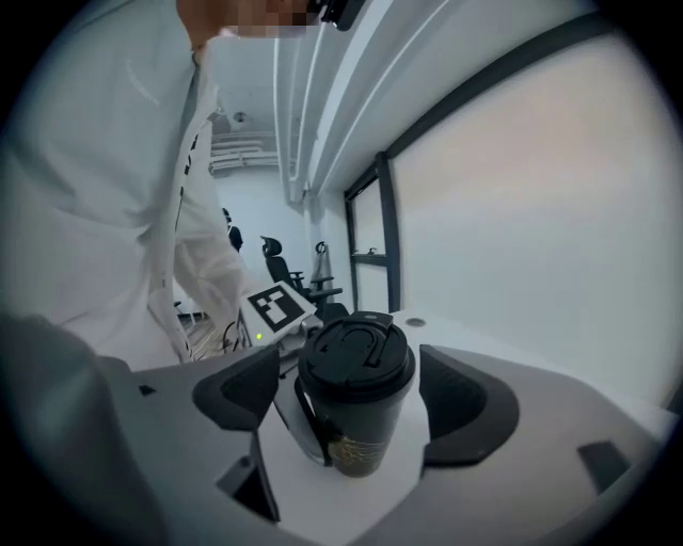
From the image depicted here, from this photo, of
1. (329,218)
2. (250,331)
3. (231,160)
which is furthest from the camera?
(231,160)

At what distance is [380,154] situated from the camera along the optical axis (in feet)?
4.008

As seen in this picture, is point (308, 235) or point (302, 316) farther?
point (308, 235)

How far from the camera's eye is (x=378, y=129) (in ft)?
3.140

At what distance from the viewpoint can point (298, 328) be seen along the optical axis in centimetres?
17.3

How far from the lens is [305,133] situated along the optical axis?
1192 mm

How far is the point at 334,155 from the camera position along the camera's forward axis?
1.573m

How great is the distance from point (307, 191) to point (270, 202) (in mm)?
891

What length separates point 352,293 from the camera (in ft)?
7.502

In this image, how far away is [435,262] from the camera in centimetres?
92.3

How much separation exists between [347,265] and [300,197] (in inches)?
70.32

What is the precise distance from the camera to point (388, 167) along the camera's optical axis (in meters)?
1.232

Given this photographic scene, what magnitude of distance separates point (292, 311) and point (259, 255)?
130.32 inches

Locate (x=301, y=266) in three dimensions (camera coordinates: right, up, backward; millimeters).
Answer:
(-816, 69, -3254)

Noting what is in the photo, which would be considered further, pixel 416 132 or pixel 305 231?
pixel 305 231

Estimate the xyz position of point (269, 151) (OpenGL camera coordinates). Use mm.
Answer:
(-1435, 2358, -2647)

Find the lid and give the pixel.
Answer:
(354, 357)

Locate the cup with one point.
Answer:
(356,436)

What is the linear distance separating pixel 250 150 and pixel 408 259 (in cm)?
346.2
